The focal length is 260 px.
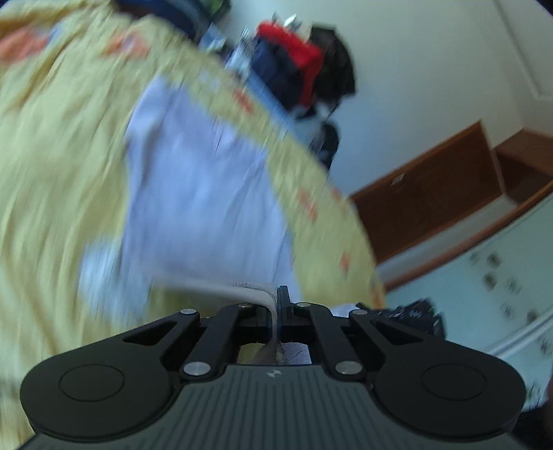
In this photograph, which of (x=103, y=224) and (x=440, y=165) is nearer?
(x=103, y=224)

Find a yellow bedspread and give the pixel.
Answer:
(52, 166)

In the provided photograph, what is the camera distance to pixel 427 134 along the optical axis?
204.6 centimetres

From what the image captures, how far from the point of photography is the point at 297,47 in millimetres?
1395

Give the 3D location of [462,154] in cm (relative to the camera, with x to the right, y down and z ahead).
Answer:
(188.9, -75.2, 200.7)

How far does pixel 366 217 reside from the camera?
2.556 metres

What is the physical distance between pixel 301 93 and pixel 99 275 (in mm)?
1794

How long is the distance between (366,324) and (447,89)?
270.6 cm

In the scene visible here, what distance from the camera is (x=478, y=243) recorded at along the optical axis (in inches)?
53.33

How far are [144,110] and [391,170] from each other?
8.077 ft

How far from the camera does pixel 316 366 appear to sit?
6.1 cm

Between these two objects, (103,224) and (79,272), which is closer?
(79,272)

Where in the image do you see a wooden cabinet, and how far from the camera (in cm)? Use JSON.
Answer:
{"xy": [431, 194], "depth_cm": 227.7}

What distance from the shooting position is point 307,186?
73.6 cm

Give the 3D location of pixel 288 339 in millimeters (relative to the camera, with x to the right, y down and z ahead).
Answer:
(6, 43, 96)

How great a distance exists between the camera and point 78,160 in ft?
0.567

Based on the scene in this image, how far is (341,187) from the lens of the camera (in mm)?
2487

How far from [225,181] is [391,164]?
232.4 centimetres

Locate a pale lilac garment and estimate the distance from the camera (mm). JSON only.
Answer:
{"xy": [204, 194], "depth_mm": 312}

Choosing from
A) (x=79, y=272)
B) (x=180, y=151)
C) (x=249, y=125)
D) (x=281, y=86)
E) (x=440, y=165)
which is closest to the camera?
(x=79, y=272)
